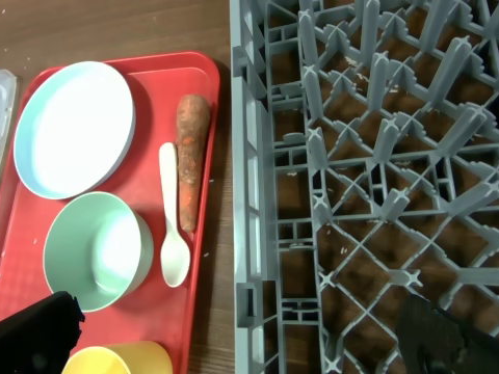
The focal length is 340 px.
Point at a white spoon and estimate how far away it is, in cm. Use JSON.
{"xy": [175, 254], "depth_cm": 34.8}
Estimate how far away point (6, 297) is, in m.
0.415
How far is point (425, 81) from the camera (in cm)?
31.3
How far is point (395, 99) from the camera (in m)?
0.320
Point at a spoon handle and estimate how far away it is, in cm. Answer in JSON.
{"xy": [166, 152], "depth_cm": 38.2}
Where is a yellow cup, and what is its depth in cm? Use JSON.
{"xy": [138, 357], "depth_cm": 29.4}
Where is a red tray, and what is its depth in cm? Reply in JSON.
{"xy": [150, 316], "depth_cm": 35.0}
